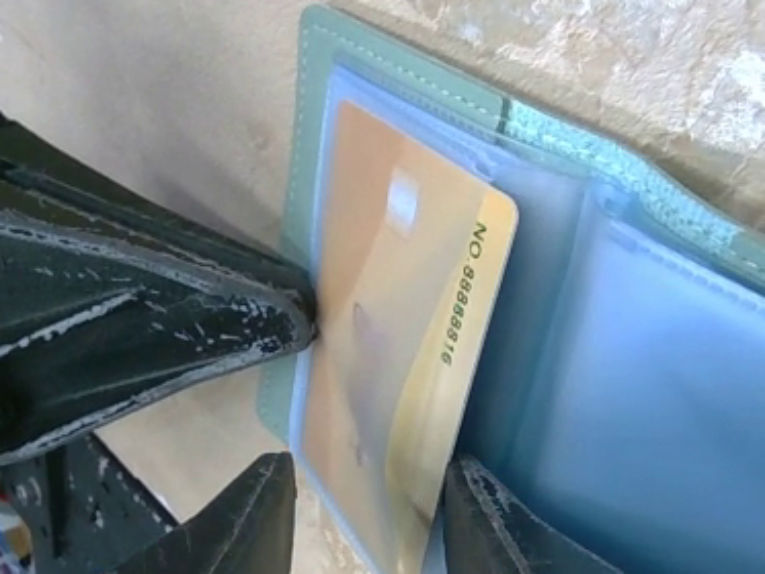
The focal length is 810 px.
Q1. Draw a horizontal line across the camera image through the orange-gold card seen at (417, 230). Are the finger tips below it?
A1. yes

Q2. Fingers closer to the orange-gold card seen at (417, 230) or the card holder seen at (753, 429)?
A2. the orange-gold card

